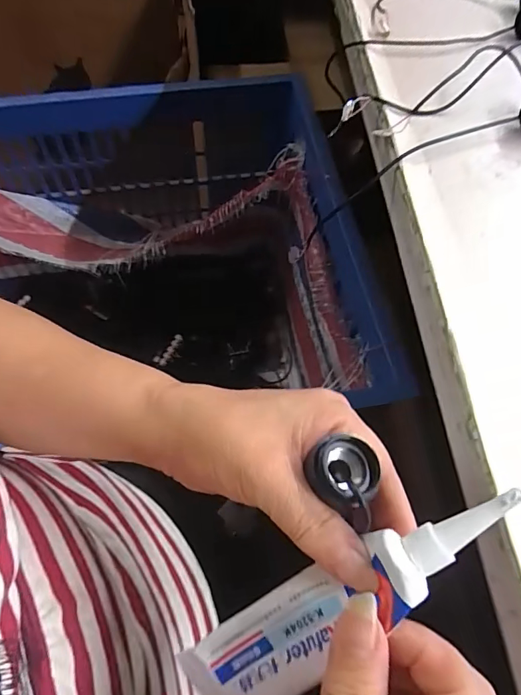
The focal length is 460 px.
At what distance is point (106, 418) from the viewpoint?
0.22 meters

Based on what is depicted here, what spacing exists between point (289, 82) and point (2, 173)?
55.8 cm

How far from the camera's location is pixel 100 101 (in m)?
0.77

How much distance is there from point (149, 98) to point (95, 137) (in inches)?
4.97

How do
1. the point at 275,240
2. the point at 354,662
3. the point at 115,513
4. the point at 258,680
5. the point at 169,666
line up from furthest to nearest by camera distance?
the point at 275,240 → the point at 115,513 → the point at 169,666 → the point at 258,680 → the point at 354,662

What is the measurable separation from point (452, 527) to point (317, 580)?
0.06 metres

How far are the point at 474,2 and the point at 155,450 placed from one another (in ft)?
1.77

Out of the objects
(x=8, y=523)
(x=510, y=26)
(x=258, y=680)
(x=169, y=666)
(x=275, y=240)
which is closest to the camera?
(x=258, y=680)

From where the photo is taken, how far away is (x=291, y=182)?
0.79 meters

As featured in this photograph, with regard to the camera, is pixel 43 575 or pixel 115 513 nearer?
pixel 43 575

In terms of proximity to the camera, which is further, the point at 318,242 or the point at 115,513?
the point at 318,242

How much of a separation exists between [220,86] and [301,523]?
2.669 feet

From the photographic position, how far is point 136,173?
907 millimetres

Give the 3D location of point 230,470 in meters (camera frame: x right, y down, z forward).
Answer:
(-0.012, 0.050, 0.183)

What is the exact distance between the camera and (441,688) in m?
0.14

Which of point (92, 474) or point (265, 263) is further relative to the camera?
point (265, 263)

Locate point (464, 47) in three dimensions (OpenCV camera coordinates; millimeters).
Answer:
(178, -263, 415)

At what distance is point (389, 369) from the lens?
57.6 centimetres

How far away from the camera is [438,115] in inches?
14.86

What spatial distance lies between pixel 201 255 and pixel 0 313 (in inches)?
34.72

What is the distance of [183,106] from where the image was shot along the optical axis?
0.81 meters

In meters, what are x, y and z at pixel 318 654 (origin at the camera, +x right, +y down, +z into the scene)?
(0.022, 0.119, 0.176)

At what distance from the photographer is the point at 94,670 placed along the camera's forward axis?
0.703 ft
